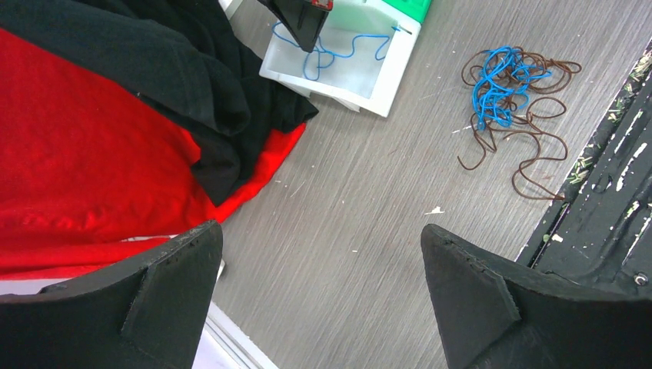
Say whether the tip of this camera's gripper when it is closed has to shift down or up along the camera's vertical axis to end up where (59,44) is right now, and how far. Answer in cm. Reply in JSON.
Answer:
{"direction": "up", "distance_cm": 11.0}

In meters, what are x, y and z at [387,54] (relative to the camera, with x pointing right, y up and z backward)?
(0.075, 0.160, -0.401)

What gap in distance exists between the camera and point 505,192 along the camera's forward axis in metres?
0.37

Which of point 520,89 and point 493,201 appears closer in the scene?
point 520,89

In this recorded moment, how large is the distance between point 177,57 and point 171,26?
0.944 feet

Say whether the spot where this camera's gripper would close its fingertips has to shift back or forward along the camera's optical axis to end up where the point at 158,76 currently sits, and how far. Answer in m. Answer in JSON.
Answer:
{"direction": "forward", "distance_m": 0.094}

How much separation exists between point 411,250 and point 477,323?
0.33 m

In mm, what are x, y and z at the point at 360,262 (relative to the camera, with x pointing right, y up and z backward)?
(46, -102, -445)

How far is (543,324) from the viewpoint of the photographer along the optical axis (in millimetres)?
65

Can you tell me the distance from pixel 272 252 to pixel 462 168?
0.990 feet

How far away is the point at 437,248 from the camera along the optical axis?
0.12 metres

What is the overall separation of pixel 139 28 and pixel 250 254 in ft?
1.23

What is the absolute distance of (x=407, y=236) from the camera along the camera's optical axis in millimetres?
417

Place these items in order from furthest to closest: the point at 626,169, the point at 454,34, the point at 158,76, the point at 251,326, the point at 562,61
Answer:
the point at 251,326, the point at 454,34, the point at 562,61, the point at 626,169, the point at 158,76

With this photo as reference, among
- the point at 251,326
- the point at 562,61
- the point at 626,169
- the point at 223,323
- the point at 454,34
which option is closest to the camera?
the point at 626,169

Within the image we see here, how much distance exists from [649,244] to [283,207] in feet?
1.38

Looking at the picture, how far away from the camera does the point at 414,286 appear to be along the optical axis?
40.8 cm

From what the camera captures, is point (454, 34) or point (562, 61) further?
point (454, 34)

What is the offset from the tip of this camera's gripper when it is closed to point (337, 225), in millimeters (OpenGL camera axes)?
(19, -37, -317)

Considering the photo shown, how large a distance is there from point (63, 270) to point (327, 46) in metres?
0.44

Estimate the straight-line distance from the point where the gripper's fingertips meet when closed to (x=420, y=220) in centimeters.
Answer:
28.9

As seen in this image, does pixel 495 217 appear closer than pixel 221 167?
Yes

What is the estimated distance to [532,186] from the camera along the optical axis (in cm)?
35.6

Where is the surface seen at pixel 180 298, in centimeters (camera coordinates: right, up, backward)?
(-4.6, -3.6, -10.5)

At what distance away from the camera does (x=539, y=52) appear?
363 mm

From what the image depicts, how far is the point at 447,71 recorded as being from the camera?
0.41 meters

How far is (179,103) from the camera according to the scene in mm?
261
